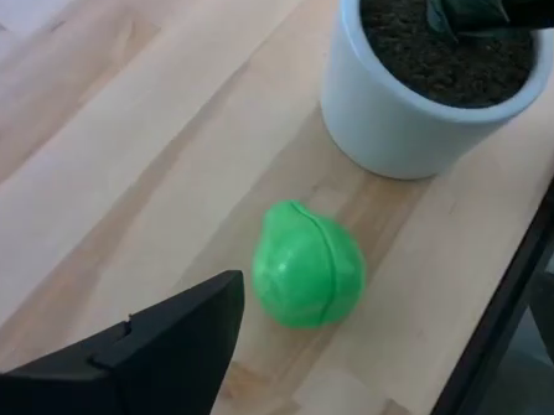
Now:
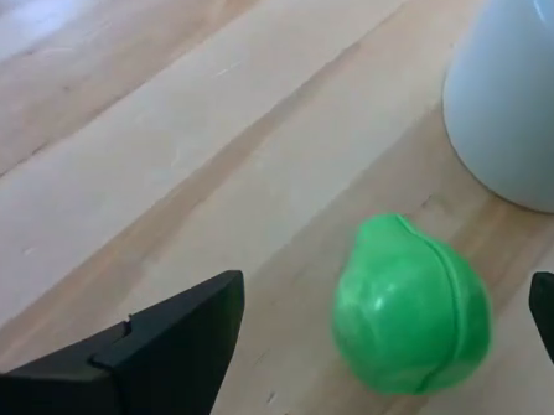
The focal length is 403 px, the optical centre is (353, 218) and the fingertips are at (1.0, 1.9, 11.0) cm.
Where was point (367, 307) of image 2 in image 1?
[273, 270]
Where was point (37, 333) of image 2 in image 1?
[23, 337]
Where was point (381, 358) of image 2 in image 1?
[288, 304]
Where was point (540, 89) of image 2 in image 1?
[372, 103]
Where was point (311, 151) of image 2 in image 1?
[221, 158]
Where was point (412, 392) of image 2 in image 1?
[316, 323]
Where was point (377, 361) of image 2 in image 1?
[286, 306]
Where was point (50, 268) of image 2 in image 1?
[20, 285]
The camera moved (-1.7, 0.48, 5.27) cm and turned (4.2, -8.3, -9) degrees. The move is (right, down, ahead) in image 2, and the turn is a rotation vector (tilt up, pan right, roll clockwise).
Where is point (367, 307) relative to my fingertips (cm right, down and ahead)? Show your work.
In image 1: (273, 270)
Lens distortion: small
Without the rotation = (273, 270) rotated by (-4.2, 8.3, 9) degrees = (322, 290)
Shift in x = 322 - 367 = -45 px
Pixels from centre = 322 - 353 = -31 px
Depth = (focal length * move right - pixels from centre * move ahead) / shift = (403 * (-1.7) - (-31) * 5.27) / (-45) = (-685.1 - (-163.37)) / (-45) = -521.73 / (-45) = 11.6 cm
Right of the camera = (x - centre x) * depth / focal length = (367 - 353) * 11.6 / 403 = 0.4 cm
Down from the camera = (y - centre y) * depth / focal length = (307 - 218) * 11.6 / 403 = 2.6 cm
Offset = (right, down, depth) - fingertips = (0.4, 2.6, 11.6) - (1.0, 1.9, 11.0) = (-0.6, 0.7, 0.6) cm
Between the fingers? yes
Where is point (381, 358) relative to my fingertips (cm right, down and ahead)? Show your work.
In image 1: (288, 304)
Lens distortion: small
Without the rotation = (288, 304) rotated by (-4.2, 8.3, 9) degrees = (331, 327)
Shift in x = 331 - 381 = -50 px
Pixels from centre = 331 - 353 = -22 px
Depth = (focal length * move right - pixels from centre * move ahead) / shift = (403 * (-1.7) - (-22) * 5.27) / (-50) = (-685.1 - (-115.94)) / (-50) = -569.16 / (-50) = 11.4 cm
Right of the camera = (x - centre x) * depth / focal length = (381 - 353) * 11.4 / 403 = 0.8 cm
Down from the camera = (y - centre y) * depth / focal length = (358 - 218) * 11.4 / 403 = 4.0 cm
Offset = (right, down, depth) - fingertips = (0.8, 4.0, 11.4) - (1.0, 1.9, 11.0) = (-0.2, 2.1, 0.4) cm
Between the fingers? no
